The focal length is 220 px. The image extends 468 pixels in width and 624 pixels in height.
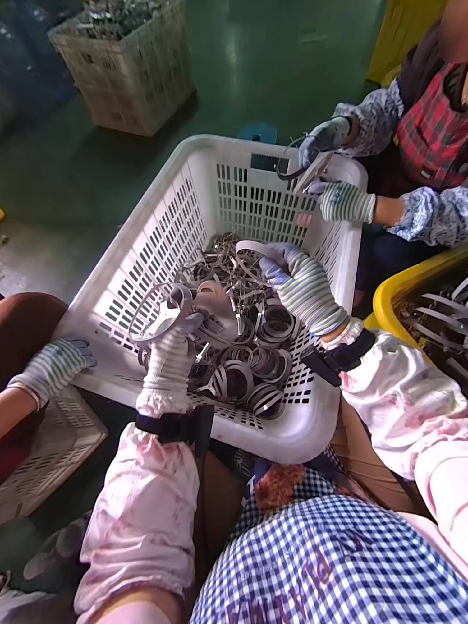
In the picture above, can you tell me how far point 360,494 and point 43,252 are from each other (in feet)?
4.762

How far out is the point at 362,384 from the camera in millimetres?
296

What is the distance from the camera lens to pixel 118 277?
58.2 centimetres

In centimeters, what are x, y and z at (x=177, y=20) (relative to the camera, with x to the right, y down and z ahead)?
(-33.8, -173.8, 131.1)

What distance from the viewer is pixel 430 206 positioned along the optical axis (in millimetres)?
463

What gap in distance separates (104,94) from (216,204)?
118.4 cm

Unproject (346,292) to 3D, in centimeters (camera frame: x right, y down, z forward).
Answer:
(25.1, -4.2, 48.9)

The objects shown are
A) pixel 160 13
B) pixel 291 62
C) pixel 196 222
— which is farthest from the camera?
pixel 291 62

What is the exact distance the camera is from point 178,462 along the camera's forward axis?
298 mm

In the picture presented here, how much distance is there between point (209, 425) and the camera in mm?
348

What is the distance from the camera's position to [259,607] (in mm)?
189

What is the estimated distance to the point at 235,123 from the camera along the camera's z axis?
220.3cm

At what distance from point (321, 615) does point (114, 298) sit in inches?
24.78

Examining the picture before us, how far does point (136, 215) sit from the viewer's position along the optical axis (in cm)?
59.9

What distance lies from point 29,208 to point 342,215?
61.13 inches

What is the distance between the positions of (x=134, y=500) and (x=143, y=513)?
1.8 cm

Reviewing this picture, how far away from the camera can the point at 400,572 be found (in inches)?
6.75

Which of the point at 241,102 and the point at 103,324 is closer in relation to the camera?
the point at 103,324

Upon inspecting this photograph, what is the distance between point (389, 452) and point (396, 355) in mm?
135

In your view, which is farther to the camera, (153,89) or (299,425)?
(153,89)

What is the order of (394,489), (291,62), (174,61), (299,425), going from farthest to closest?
(291,62) → (174,61) → (299,425) → (394,489)

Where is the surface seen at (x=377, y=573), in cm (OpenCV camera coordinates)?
(11.2, 20.5, 17.3)

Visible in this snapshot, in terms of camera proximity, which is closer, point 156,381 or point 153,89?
point 156,381
